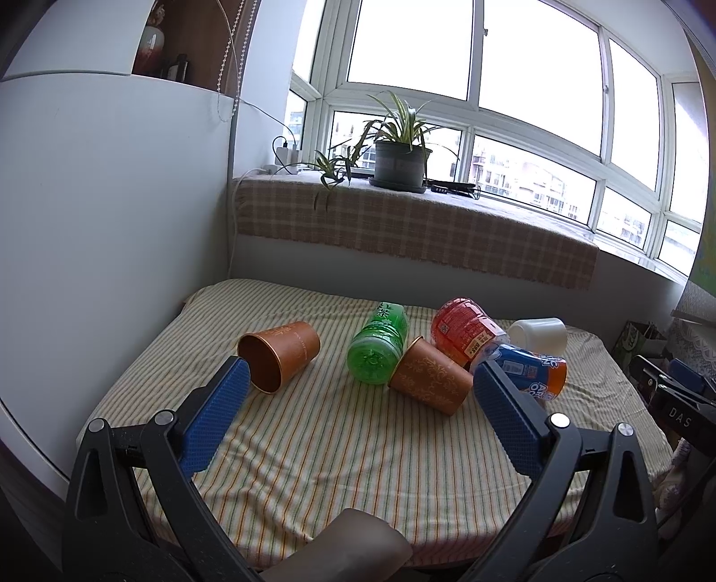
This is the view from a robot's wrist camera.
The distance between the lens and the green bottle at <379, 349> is 299 mm.
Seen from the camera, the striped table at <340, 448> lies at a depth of 232 mm.
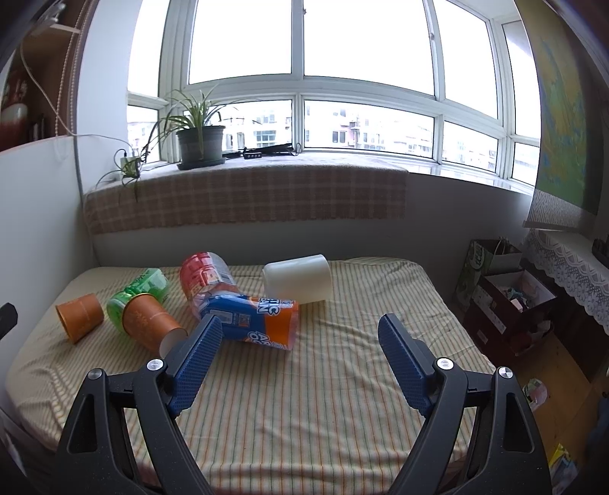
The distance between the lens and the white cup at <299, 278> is 329 mm.
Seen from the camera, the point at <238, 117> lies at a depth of 1091 mm.
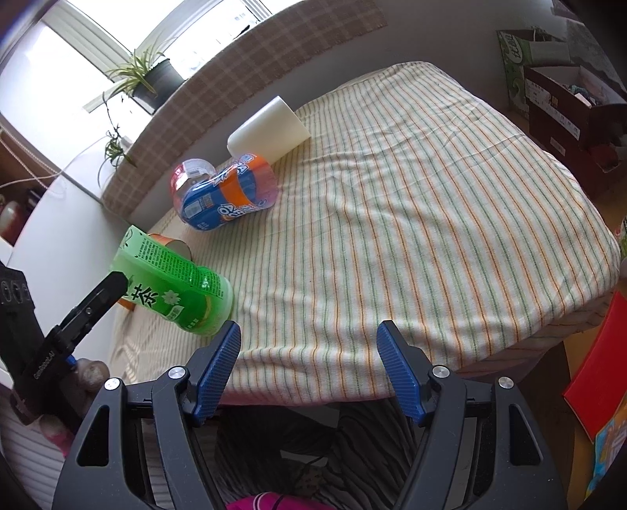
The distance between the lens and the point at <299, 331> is 168 mm.
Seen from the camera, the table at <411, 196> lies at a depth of 166 mm.
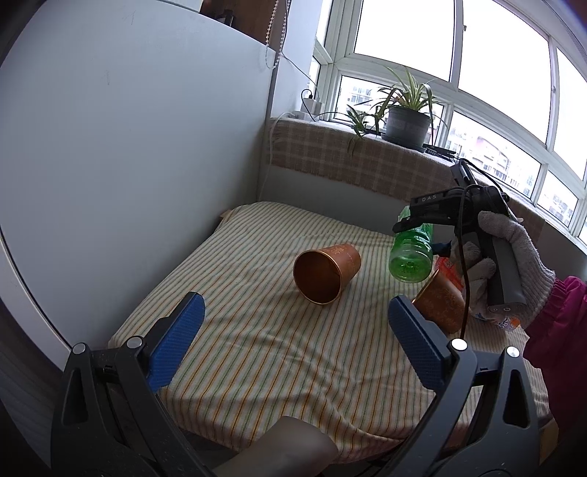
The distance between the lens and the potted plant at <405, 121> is 525 mm.
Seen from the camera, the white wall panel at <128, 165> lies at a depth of 234 mm.
